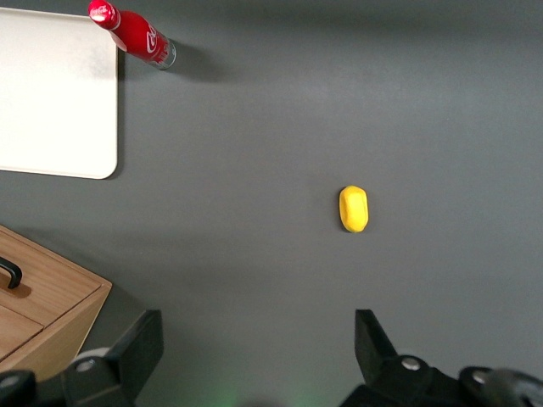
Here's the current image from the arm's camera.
Q: Give the 3D distance separating point (337, 116) and point (362, 85).
A: 67 millimetres.
Q: Of point (506, 183) and point (7, 315), which lies nearer to the camera?
A: Point (7, 315).
Q: What's the depth of point (362, 85) in this frame?
A: 553 millimetres.
Q: Need depth of point (427, 286) from the camera.
A: 619 millimetres.
Q: What's the distance to point (337, 116) from the camera position?
A: 563 millimetres.
Q: Report the depth value at point (97, 317).
A: 633 millimetres.
Q: How far is point (517, 214) from me, looking through this camera?
A: 593 millimetres.
